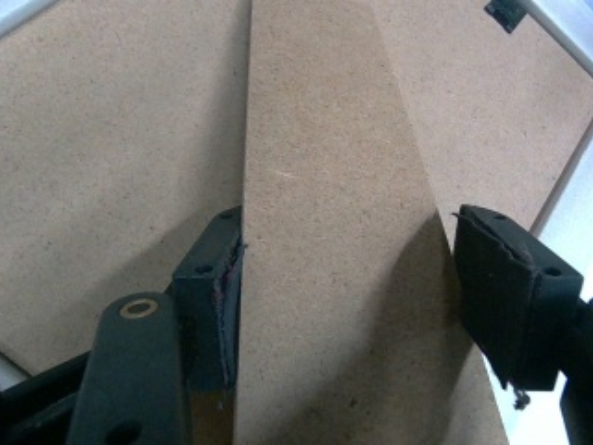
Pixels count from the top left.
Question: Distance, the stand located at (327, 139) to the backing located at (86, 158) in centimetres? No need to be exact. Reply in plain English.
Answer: The real-world distance between the stand located at (327, 139) and the backing located at (86, 158) is approximately 7 centimetres.

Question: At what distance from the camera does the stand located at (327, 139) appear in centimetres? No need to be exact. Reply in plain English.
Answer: The distance between the lens and the stand located at (327, 139) is 10 centimetres.

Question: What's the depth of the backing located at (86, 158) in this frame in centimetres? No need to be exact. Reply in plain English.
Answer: From the lens, the backing located at (86, 158) is about 12 centimetres away.

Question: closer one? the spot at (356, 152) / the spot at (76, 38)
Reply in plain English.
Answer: Of the two, the spot at (356, 152) and the spot at (76, 38), the one nearest the camera is the spot at (356, 152).

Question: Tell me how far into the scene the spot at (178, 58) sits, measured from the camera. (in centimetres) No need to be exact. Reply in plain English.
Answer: From the viewpoint of this photo, the spot at (178, 58) is 13 centimetres away.

